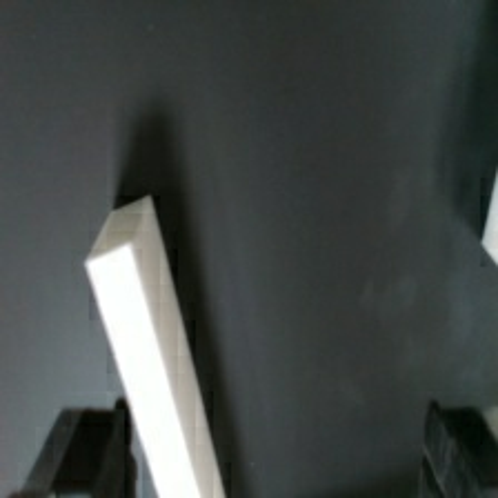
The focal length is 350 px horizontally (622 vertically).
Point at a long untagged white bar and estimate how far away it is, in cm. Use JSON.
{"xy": [127, 272], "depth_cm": 14.7}
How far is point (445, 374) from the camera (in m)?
0.20
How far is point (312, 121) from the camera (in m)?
0.16
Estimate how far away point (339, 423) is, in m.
0.20
